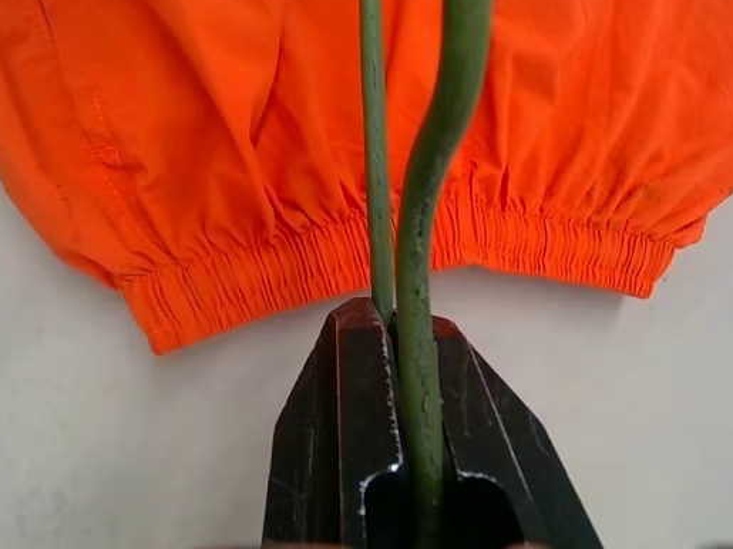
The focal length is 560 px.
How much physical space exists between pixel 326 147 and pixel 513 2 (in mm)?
78

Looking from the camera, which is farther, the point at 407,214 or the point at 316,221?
the point at 316,221

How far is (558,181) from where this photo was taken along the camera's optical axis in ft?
0.670

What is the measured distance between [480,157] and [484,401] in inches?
5.46

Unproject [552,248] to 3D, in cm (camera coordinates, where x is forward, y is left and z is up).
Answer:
(20.8, -6.8, 1.0)

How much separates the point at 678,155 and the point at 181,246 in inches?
7.35

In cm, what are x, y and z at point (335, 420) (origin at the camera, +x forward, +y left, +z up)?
(6.3, 0.4, -1.6)

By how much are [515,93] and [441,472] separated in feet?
0.523

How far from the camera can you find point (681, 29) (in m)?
0.218

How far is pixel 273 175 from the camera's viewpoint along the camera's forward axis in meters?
0.176

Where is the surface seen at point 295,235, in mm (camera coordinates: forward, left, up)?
(177, 22, 12)

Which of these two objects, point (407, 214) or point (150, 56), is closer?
point (407, 214)

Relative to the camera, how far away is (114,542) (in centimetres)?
18.1

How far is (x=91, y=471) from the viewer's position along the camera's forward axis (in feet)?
0.585

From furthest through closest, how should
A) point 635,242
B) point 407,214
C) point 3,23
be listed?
point 635,242 > point 3,23 > point 407,214

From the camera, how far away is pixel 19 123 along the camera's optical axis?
0.159 meters

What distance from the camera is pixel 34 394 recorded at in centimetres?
17.2

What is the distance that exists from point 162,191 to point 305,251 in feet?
0.153

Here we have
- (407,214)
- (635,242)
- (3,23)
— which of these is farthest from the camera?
(635,242)

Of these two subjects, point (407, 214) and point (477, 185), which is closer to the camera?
point (407, 214)

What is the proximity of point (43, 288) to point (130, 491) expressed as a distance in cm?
7.3

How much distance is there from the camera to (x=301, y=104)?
0.561 ft

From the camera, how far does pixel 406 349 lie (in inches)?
2.70
